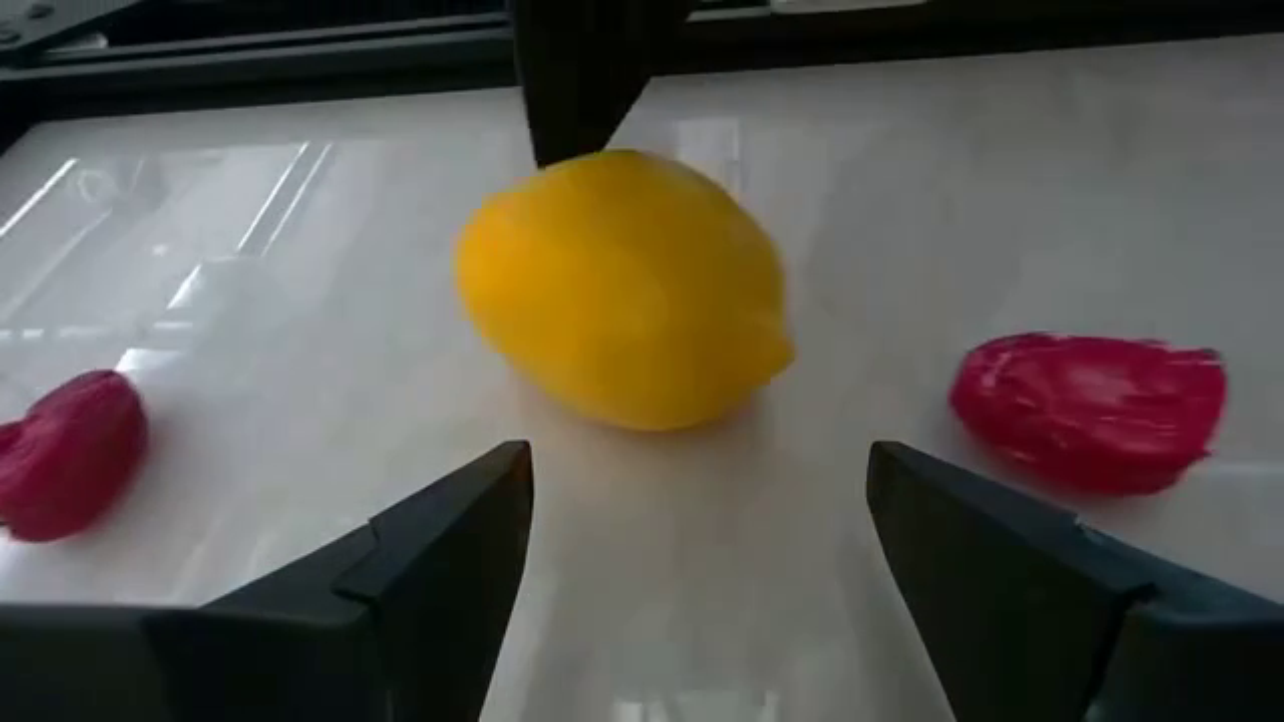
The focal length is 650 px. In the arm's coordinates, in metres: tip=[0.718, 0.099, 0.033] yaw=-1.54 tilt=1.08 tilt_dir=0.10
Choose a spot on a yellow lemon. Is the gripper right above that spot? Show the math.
Yellow lemon: at (622, 291)
Spot straight below the gripper: (714, 540)
Gap right in the image ≈ -0.011 m
Gap up in the image ≈ 0.025 m
Image right, in the arm's axes = (cos(yaw), sin(yaw)) = (cos(-1.54), sin(-1.54)) = (0.031, -1.000)
Image up, in the arm's axes = (-sin(yaw), cos(yaw)) = (1.000, 0.031)
Move = gap right · image right + gap up · image up = -0.011 · (0.031, -1.000) + 0.025 · (1.000, 0.031) = (0.025, 0.012) m
Goal = tip + move = (0.718, 0.099) + (0.025, 0.012) = (0.743, 0.111) m
Distance to move = √(0.025² + 0.012²) = 0.028 m
Lined up (within 0.02 m)? 0.028 ≥ 0.02, so no
